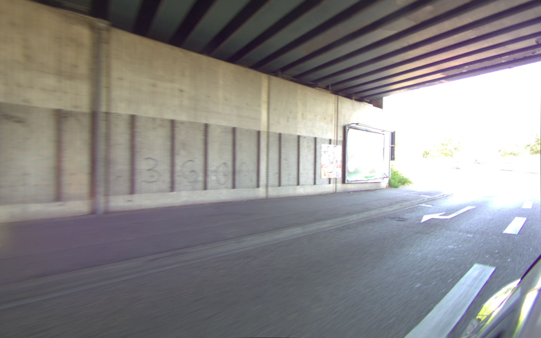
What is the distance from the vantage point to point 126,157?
7.21m

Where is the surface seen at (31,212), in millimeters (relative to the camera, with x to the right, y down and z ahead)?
(-5038, 966, 5992)

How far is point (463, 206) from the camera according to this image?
10.4m

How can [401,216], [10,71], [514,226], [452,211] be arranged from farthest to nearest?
[452,211] > [401,216] > [514,226] > [10,71]

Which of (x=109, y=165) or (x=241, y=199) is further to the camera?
(x=241, y=199)

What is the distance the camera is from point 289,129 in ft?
36.4

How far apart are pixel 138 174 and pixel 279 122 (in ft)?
17.8

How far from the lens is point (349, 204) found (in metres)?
9.22

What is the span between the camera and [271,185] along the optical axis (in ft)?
34.4

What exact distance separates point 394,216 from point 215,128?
608 centimetres

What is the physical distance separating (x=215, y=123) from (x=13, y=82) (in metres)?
4.78

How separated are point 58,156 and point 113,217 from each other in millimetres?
1772

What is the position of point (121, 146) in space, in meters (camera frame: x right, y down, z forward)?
(-3.71, -0.47, 7.17)

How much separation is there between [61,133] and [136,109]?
5.83 ft

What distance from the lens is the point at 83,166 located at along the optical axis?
6601 millimetres

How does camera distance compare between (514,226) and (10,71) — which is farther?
(514,226)

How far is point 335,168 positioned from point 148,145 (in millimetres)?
8370

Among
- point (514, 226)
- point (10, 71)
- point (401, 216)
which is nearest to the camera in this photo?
point (10, 71)

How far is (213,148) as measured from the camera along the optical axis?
29.1 feet

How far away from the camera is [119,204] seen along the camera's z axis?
7126mm

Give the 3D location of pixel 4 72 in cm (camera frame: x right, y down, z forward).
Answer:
(-534, -182, 569)

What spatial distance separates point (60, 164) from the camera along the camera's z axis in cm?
630
